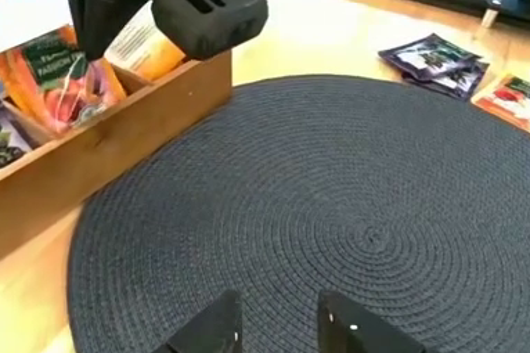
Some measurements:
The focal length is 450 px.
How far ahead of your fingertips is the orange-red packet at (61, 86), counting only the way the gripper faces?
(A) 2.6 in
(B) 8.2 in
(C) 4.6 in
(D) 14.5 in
B
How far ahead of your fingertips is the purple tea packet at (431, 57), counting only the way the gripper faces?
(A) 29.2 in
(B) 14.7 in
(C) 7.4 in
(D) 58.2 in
B
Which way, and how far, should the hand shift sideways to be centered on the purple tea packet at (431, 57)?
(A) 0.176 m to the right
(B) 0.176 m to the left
A
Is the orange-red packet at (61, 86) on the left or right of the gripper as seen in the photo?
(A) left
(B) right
A
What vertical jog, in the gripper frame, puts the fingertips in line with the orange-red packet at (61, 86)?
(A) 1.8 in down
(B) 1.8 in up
B
